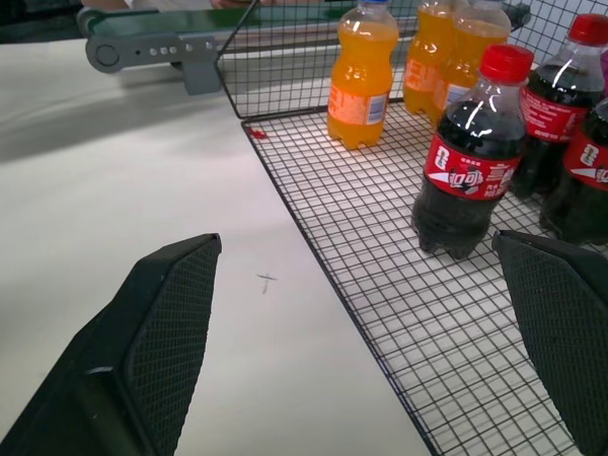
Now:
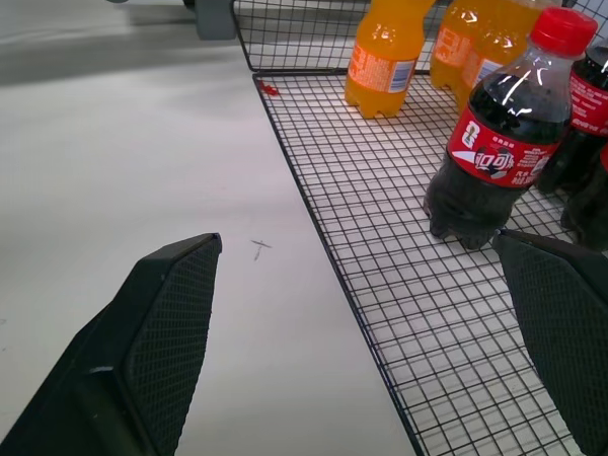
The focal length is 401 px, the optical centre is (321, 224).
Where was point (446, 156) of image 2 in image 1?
[424, 178]
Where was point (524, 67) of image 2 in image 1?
[479, 95]
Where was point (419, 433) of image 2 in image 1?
[429, 431]
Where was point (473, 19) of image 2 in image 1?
[435, 50]
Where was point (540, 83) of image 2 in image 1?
[493, 109]
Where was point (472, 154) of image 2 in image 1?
[446, 175]
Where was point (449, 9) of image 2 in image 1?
[413, 42]
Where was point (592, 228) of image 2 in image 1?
[567, 226]
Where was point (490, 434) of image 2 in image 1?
[495, 425]
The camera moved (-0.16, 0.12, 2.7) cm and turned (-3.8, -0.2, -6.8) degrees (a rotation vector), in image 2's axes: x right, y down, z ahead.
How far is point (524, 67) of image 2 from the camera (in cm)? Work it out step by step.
In image 1: (479, 95)
Lens distortion: small
Without the rotation = (479, 95) rotated by (3.8, 0.2, 6.8) degrees = (500, 85)
Shift in x = 500 - 524 = -24 px
Pixels from centre = 500 - 321 = 179 px
Depth = (focal length * move right - pixels from centre * move ahead) / shift = (401 * (-0.16) - 179 * 2.7) / (-24) = (-64.16 - 483.3) / (-24) = -547.46 / (-24) = 22.8 cm
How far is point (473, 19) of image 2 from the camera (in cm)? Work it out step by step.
In image 1: (435, 50)
Lens distortion: small
Without the rotation = (435, 50) rotated by (3.8, 0.2, 6.8) degrees = (462, 33)
Shift in y = 33 - 19 = 14 px
Pixels from centre = 33 - 224 = -191 px
Depth = (focal length * move down - pixels from centre * move ahead) / shift = (401 * 0.12 - (-191) * 2.7) / 14 = (48.12 - (-515.7)) / 14 = 563.82 / 14 = 40.3 cm
